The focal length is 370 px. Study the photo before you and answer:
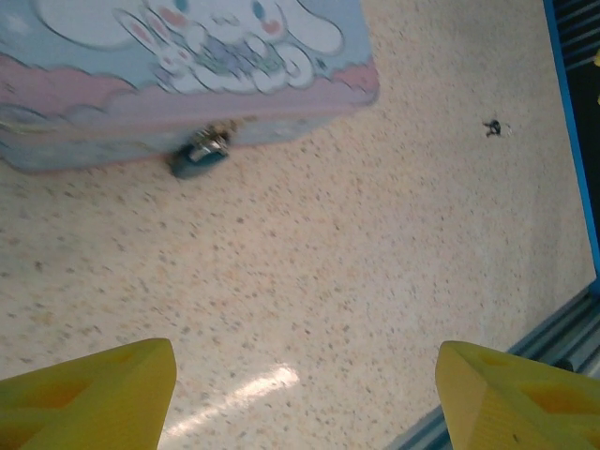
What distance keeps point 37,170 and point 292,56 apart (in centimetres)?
12.8

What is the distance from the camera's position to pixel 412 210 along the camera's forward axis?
0.316 m

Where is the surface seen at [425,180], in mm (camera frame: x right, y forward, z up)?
(113, 329, 40)

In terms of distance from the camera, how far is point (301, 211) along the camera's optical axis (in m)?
0.251

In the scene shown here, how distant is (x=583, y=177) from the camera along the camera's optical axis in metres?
0.566

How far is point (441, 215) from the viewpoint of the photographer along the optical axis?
338 mm

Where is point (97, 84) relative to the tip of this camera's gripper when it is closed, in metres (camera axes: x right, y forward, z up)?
(-0.068, 0.026, 0.080)

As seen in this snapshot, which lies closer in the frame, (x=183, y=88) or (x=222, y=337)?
(x=183, y=88)

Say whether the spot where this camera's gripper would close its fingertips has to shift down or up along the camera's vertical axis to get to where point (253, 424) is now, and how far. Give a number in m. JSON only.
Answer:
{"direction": "down", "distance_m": 0.085}

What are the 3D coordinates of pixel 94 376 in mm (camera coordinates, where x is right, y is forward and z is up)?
(-40, 70, -30)

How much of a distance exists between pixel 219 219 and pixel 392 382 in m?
0.184

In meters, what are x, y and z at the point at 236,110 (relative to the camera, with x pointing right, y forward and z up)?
(-0.026, 0.147, 0.046)

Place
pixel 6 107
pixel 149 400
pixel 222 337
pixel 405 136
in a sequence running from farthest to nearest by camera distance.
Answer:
pixel 405 136, pixel 222 337, pixel 6 107, pixel 149 400

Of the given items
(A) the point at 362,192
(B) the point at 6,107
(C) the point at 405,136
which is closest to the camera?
(B) the point at 6,107

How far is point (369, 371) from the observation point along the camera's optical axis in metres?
0.270

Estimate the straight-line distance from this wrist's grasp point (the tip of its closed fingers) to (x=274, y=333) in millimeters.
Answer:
142

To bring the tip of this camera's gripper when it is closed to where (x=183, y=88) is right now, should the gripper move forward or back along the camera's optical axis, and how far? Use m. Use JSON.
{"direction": "forward", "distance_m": 0.042}

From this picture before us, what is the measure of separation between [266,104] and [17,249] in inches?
5.08

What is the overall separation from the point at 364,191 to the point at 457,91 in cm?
18.3

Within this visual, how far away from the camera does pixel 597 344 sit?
1.669 feet

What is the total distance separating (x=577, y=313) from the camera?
0.484 m

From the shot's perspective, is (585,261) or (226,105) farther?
(585,261)

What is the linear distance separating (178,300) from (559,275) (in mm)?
482

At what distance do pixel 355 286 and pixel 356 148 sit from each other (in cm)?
10.6

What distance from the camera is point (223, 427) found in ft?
0.674

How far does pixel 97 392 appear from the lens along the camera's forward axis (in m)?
0.065

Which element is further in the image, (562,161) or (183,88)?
(562,161)
